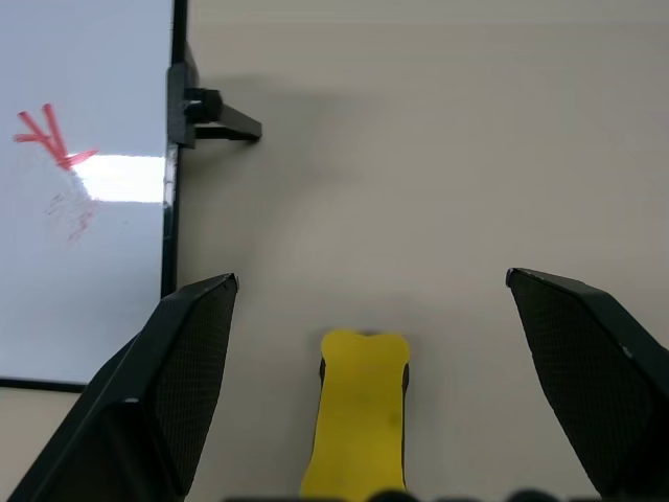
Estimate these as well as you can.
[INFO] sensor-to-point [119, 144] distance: 17.6 cm
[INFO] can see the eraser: yep
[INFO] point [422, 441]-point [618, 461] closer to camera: point [618, 461]
